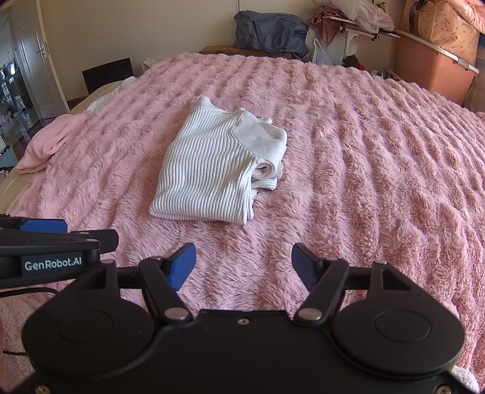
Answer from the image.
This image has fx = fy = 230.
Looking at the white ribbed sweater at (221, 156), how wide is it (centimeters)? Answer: roughly 19.5 centimeters
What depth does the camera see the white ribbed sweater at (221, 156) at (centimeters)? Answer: 35.5 centimeters from the camera.
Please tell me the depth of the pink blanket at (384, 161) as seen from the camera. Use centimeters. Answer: The depth is 39.1 centimeters.
